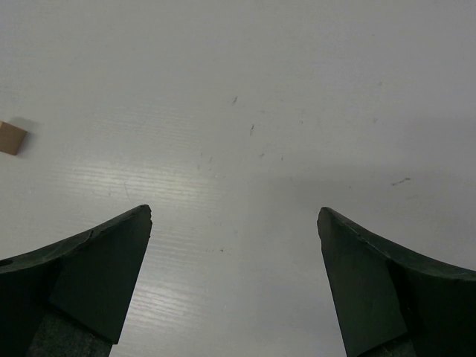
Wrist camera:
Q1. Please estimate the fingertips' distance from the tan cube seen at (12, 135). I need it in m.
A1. 0.290 m

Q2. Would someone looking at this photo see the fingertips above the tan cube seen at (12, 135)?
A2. no

